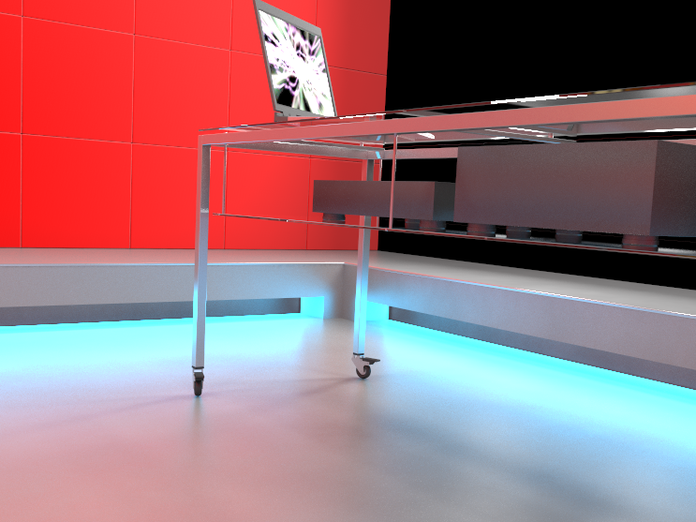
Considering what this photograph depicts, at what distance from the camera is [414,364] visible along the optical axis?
275cm

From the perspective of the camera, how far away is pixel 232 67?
4.22 meters

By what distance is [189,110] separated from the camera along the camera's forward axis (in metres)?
4.10

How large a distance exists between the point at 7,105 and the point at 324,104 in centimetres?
205

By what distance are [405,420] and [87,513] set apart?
2.90 ft

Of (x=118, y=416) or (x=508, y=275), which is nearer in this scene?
(x=118, y=416)

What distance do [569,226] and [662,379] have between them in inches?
59.1

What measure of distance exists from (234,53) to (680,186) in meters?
3.27

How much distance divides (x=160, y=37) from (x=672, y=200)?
320 cm

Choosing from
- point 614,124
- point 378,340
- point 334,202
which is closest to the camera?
point 614,124

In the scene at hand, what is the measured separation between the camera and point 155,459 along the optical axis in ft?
5.35

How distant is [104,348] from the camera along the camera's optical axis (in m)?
2.77

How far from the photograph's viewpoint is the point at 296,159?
14.7 ft

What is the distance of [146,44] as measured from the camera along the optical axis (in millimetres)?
3954

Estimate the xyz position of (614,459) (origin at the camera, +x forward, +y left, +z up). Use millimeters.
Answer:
(1776, -576, -429)

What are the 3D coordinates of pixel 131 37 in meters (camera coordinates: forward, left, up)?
(3.91, 1.01, 1.04)

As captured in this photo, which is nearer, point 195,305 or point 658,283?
point 195,305

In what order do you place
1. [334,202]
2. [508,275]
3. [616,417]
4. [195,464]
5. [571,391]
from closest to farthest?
[195,464] → [334,202] → [616,417] → [571,391] → [508,275]

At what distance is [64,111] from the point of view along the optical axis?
3758 millimetres

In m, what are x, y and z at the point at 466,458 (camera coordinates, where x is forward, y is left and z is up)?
(1.73, -0.25, -0.42)

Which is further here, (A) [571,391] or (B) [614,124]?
(A) [571,391]

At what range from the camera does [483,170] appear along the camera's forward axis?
5.00ft

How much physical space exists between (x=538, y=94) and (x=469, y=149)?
246cm
